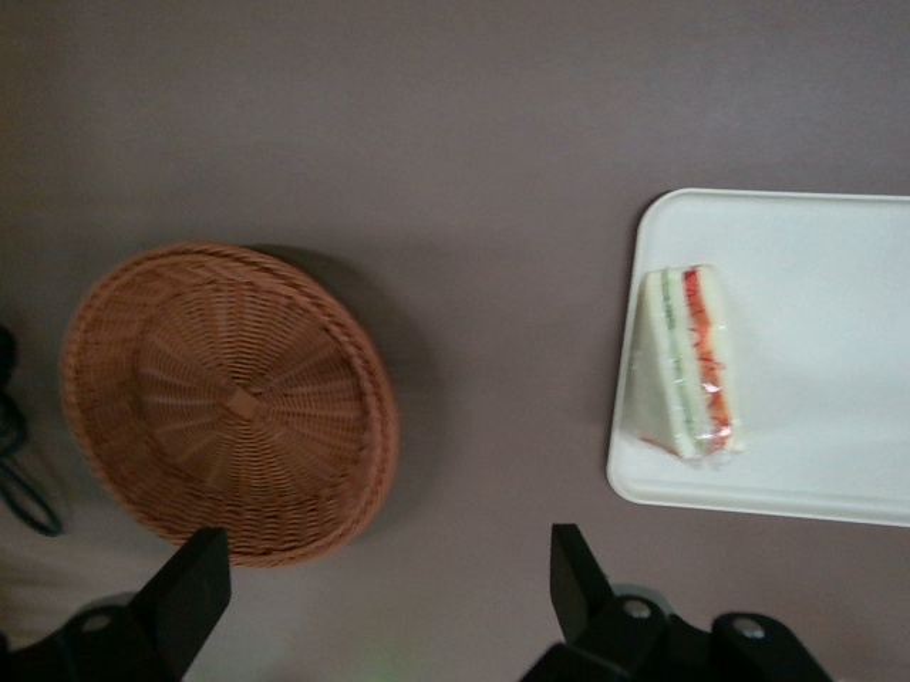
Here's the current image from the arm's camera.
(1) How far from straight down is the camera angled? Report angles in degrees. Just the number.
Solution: 19
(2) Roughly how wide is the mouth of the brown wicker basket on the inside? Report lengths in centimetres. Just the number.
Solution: 27
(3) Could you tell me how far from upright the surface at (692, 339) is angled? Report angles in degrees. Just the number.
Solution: 40
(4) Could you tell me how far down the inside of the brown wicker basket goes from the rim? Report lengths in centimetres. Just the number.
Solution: 4
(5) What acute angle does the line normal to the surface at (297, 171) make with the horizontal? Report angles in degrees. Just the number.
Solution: 90
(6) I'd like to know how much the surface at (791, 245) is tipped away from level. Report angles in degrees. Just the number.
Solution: 1
